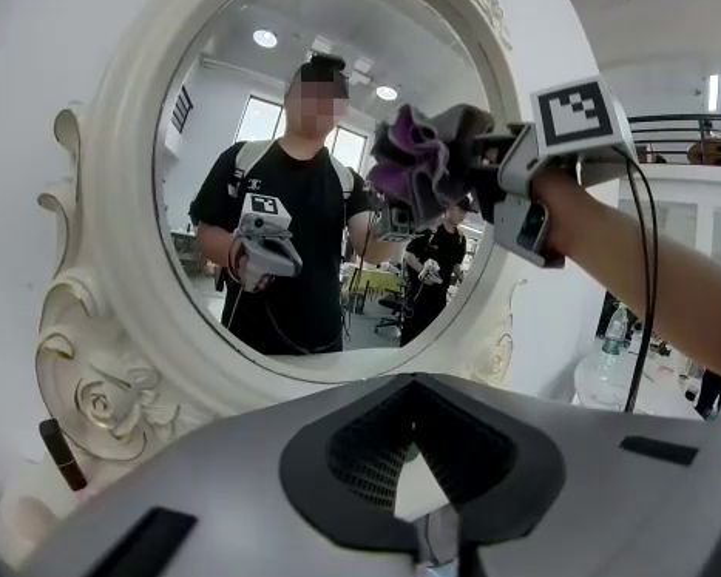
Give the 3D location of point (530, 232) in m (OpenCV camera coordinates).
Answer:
(0.147, -0.048, 0.164)

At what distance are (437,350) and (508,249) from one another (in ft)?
0.620

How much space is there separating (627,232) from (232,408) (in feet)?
1.218

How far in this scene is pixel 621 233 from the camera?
11.0cm

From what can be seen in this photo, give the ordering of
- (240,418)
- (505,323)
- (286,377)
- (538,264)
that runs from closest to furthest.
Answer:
1. (240,418)
2. (538,264)
3. (286,377)
4. (505,323)

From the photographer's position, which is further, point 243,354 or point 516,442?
point 243,354

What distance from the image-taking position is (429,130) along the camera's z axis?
20.9 centimetres

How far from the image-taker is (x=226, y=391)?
19.2cm

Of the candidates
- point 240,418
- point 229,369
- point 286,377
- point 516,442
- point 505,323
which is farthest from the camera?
point 505,323

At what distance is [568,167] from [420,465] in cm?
38.8

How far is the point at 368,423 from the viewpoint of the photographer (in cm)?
7.9

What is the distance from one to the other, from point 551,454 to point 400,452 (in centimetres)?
7.4

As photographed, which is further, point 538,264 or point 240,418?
point 538,264

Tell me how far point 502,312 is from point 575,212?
242 millimetres

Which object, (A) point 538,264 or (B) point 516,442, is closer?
(B) point 516,442

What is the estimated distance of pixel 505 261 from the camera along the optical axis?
0.313 metres

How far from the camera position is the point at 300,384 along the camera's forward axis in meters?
0.249

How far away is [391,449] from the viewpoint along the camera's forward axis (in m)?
0.092

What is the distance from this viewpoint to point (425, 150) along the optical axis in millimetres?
220

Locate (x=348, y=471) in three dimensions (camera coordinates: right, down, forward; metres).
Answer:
(-0.007, 0.061, 0.070)

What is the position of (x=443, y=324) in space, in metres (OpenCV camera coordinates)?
(0.126, 0.058, 0.341)

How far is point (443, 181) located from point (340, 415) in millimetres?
257

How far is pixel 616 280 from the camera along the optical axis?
123 millimetres
